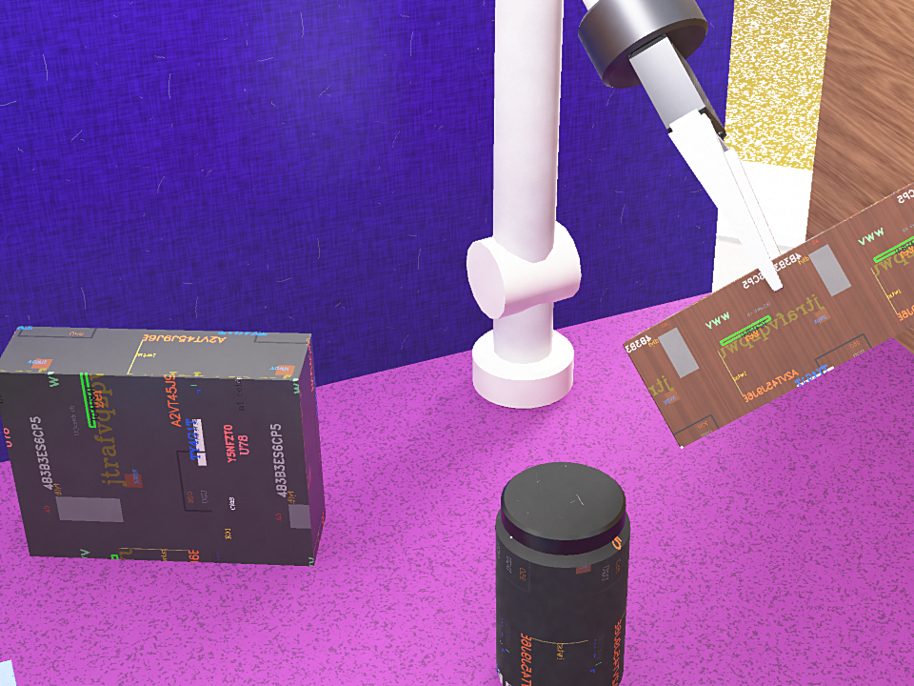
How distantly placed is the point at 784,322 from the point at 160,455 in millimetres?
432

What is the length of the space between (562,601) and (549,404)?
356 mm

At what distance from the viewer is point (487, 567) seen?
1137 mm

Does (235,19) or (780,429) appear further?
(235,19)

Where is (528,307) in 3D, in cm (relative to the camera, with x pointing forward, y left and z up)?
(126.1, -5.6, 2.8)

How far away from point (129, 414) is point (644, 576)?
1.211 feet

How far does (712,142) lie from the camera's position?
93.2cm

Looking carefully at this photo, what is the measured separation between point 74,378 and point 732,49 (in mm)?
3137

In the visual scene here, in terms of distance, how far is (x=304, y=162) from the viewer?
144.5 cm

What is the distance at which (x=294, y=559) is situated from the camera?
1138 mm

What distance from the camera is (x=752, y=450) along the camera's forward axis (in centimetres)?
124.7

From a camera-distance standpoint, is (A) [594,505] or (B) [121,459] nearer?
(A) [594,505]

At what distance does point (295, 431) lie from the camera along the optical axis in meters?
1.078

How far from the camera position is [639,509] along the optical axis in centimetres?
118.9

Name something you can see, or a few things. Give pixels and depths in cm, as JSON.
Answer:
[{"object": "jar", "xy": [562, 577], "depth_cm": 95.2}]

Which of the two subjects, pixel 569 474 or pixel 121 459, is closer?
pixel 569 474

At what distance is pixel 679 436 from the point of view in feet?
3.124

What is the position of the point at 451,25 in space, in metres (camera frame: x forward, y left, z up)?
(1.434, 0.005, 0.281)
